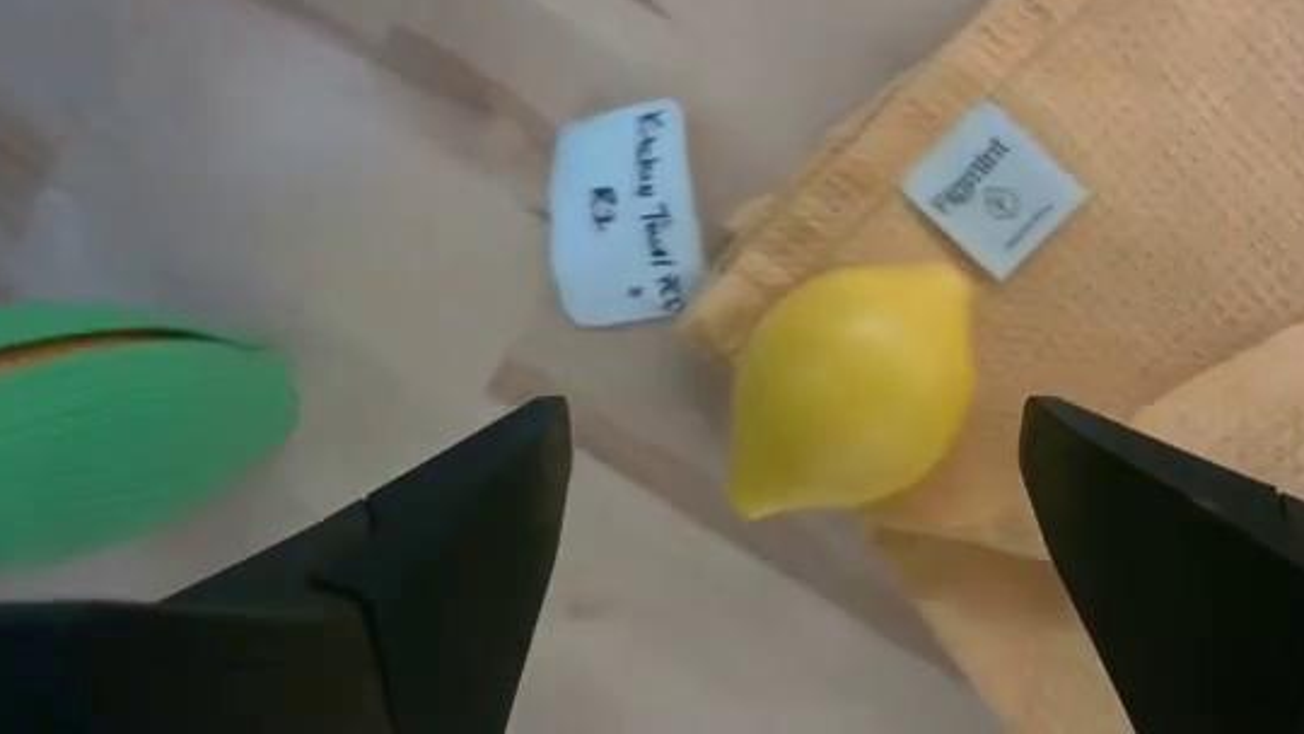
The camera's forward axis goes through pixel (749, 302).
Give me the signed offset of the paper tag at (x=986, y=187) from the camera along each of the axes x right, y down, z forward, in meters. (0.051, -0.023, 0.165)
Relative to the camera, what is the 3D location of the lemon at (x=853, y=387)? Give three values in meters along the axes x right, y down, z forward. (0.020, 0.017, 0.143)
